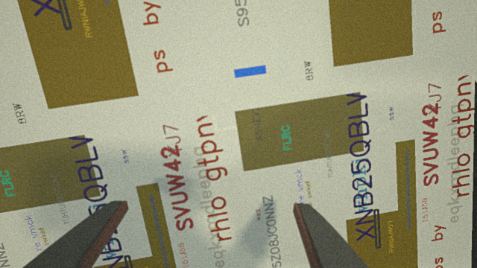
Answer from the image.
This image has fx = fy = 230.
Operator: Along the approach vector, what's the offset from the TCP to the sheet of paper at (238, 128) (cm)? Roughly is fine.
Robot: 3cm.
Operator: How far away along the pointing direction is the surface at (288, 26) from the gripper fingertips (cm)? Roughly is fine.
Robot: 4cm.
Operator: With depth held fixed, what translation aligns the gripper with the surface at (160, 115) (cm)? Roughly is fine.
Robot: 2cm left / 3cm up.
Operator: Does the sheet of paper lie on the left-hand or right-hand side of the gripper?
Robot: Right.
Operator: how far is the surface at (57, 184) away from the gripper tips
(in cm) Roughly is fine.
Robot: 8cm.
